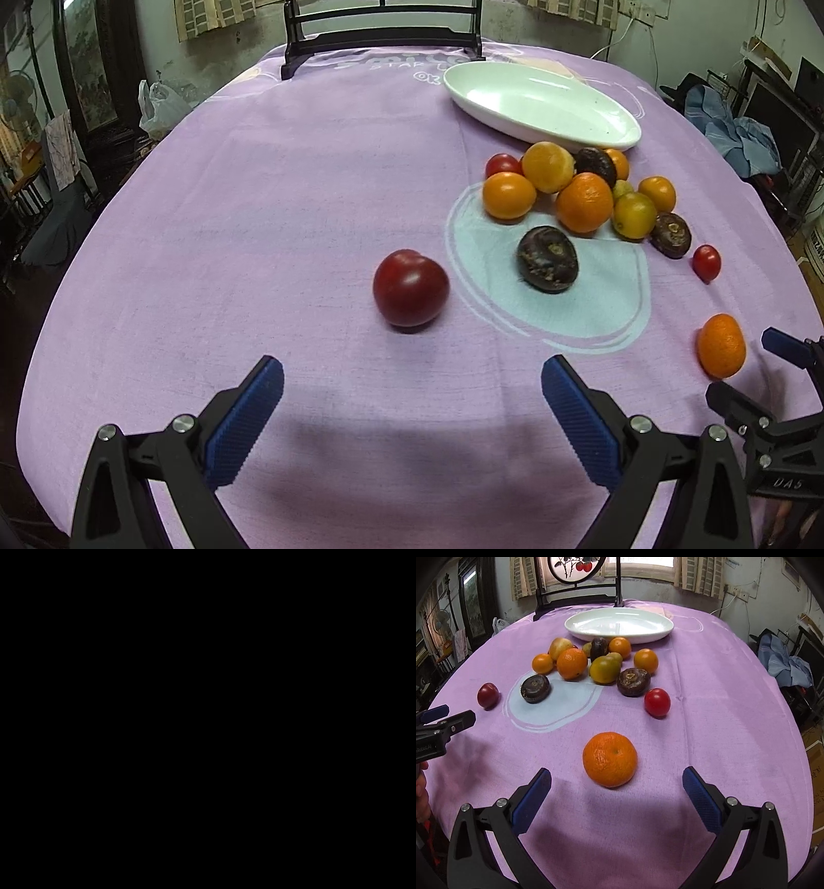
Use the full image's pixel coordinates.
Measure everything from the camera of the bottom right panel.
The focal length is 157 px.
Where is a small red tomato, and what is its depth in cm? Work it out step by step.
Pixel: (657, 702)
Endpoints: (643, 703), (670, 703)
Span in pixels = 670 - 643 = 27 px
True span ≈ 2.9 cm
Distance from the camera = focal length · true span / span in pixels = 157 · 2.9 / 27 = 16.9 cm
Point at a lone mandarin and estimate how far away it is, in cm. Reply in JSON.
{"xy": [609, 758], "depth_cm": 11.2}
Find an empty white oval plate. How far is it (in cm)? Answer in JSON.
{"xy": [619, 624], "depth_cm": 34.5}
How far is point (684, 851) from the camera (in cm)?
8.6
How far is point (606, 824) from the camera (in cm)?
10.6
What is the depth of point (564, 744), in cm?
15.0
